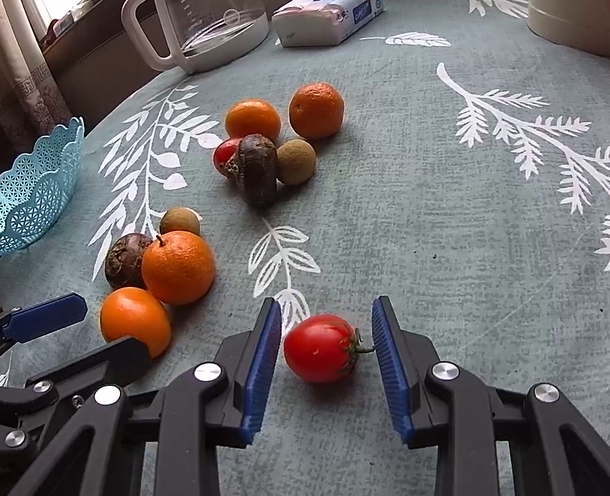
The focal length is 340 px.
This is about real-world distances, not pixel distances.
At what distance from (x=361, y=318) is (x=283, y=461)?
0.07m

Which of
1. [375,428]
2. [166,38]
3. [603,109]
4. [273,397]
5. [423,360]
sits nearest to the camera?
[423,360]

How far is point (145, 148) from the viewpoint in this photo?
0.32 m

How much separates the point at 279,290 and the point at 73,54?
105.2 cm

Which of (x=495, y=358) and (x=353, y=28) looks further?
(x=353, y=28)

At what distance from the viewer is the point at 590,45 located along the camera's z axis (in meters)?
0.20

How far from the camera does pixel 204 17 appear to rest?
39.0 cm

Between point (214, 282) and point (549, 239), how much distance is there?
16.9 cm

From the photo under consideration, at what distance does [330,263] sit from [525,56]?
0.806 feet

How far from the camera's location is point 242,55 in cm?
42.7

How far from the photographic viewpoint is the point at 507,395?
0.235ft

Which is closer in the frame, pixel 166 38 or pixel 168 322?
pixel 168 322

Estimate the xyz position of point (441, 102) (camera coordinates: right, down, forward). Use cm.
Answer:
(9.4, -10.0, 20.9)

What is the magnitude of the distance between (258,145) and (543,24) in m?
0.32

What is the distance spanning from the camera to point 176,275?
0.16m

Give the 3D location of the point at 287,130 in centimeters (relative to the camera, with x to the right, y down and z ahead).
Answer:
(-1.4, -8.8, 24.8)

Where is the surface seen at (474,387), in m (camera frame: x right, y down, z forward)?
(0.041, 0.035, 0.071)

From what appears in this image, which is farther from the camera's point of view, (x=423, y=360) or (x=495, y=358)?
(x=495, y=358)

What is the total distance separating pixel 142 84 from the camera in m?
0.76

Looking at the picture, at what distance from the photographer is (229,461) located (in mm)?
115

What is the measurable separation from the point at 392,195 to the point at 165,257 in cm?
11.9

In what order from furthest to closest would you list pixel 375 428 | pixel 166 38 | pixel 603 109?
1. pixel 166 38
2. pixel 603 109
3. pixel 375 428

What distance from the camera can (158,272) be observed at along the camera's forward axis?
0.16 metres
